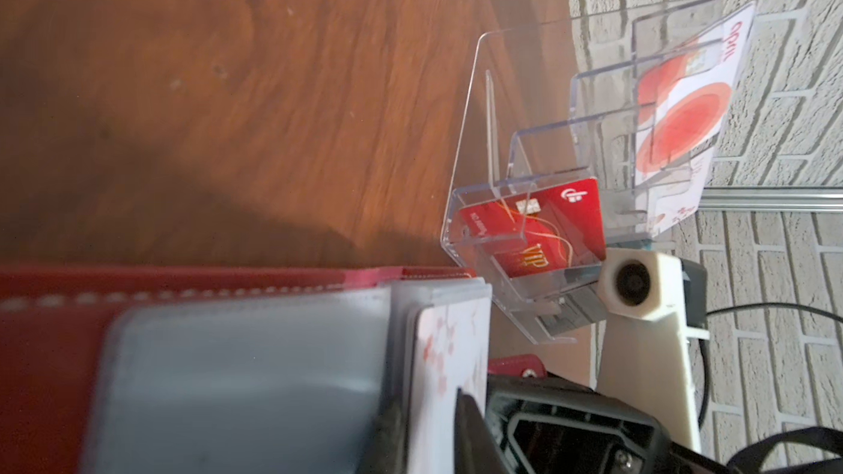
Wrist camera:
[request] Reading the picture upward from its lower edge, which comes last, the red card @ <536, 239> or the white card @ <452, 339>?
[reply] the red card
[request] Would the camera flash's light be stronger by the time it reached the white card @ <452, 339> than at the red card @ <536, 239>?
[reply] yes
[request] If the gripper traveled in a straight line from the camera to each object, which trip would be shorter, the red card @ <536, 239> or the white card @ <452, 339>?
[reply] the white card
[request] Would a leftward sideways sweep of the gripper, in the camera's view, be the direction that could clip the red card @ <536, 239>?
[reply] no
